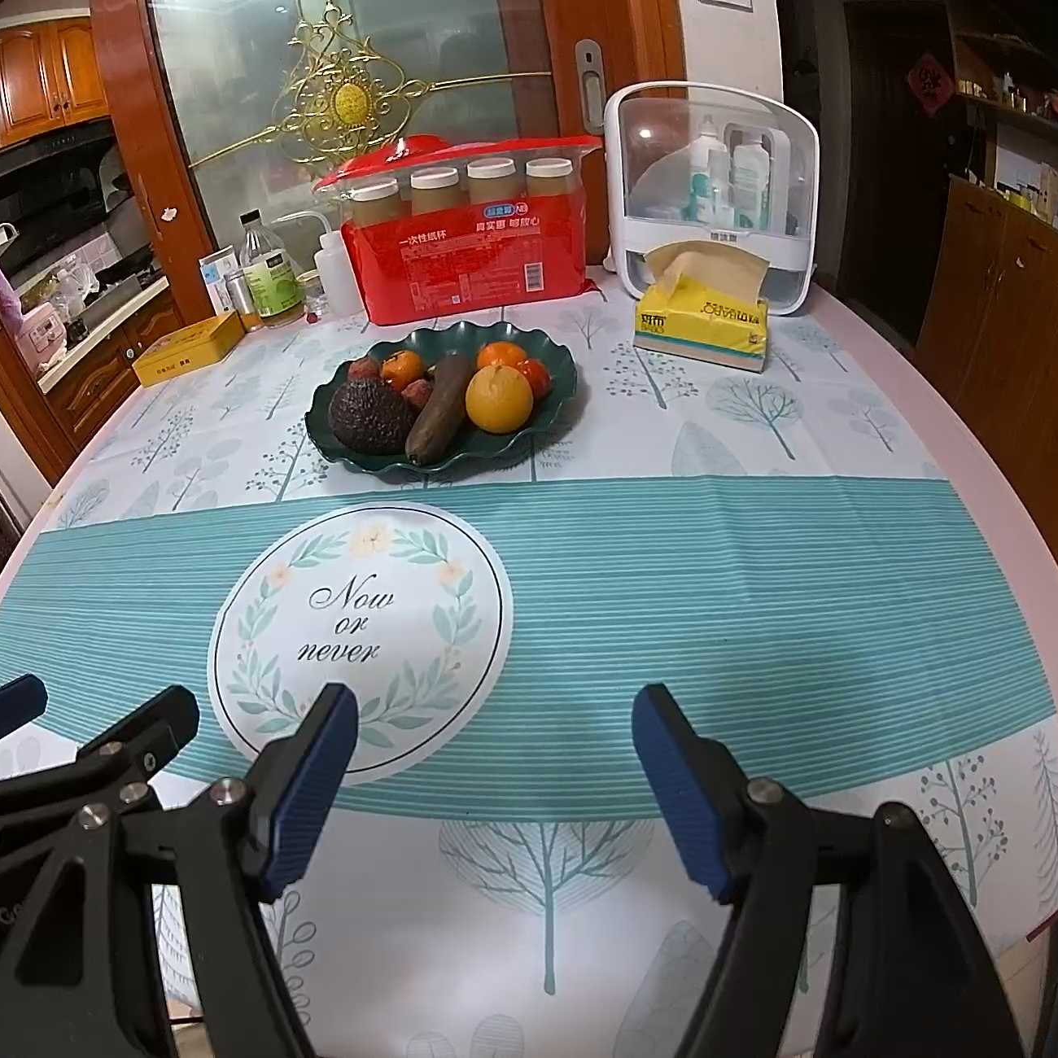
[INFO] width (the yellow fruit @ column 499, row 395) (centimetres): 5.1
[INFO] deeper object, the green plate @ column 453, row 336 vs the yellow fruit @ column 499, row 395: green plate
